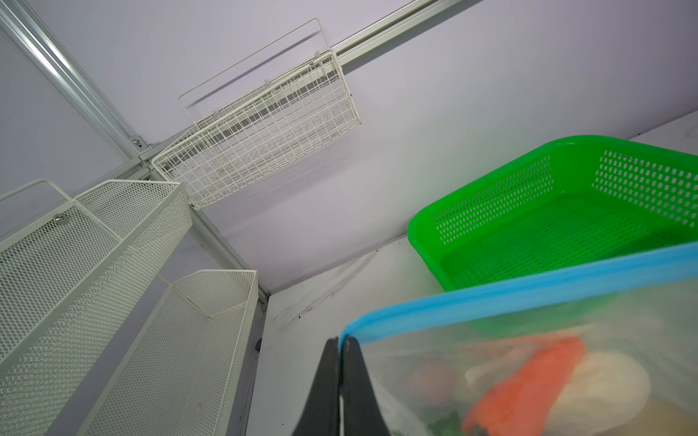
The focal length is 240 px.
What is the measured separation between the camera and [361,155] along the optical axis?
1.681 feet

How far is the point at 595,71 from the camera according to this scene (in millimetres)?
461

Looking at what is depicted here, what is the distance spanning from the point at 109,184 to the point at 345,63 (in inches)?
14.66

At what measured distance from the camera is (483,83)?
18.02 inches

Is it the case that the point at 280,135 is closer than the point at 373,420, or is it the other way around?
the point at 373,420

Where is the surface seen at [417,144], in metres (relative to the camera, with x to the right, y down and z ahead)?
(0.156, -0.136, 0.508)

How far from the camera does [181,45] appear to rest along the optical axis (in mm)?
395

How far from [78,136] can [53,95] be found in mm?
64

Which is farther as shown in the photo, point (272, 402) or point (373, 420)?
point (272, 402)

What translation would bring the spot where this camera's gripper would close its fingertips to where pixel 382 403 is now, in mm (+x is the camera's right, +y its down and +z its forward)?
(26, 61, 61)

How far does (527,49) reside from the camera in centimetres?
43.6

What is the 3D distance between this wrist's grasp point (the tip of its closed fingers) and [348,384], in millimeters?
24

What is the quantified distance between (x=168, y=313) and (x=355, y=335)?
41.6cm

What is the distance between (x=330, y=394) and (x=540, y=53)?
0.607 m

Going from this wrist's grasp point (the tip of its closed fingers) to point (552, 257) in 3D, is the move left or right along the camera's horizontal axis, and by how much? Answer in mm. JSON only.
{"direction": "right", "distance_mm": 347}

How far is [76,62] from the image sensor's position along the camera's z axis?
39.8 cm

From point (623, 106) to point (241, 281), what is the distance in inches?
31.84

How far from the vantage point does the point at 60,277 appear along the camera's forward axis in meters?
0.279

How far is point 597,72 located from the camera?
463mm

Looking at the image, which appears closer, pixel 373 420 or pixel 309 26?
pixel 373 420

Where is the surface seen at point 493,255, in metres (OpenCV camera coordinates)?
(0.278, 0.071, 0.453)

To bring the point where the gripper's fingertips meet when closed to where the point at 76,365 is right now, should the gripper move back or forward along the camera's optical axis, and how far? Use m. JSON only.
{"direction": "forward", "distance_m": 0.094}

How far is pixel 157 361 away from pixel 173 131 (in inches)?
14.16

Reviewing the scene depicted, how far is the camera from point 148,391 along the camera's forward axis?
12.56 inches

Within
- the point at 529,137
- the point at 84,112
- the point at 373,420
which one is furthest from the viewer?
the point at 529,137

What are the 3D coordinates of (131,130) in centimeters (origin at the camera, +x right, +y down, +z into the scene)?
(-38.6, -14.4, 44.9)

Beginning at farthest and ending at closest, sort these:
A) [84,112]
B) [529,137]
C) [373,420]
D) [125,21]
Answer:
[529,137], [84,112], [125,21], [373,420]
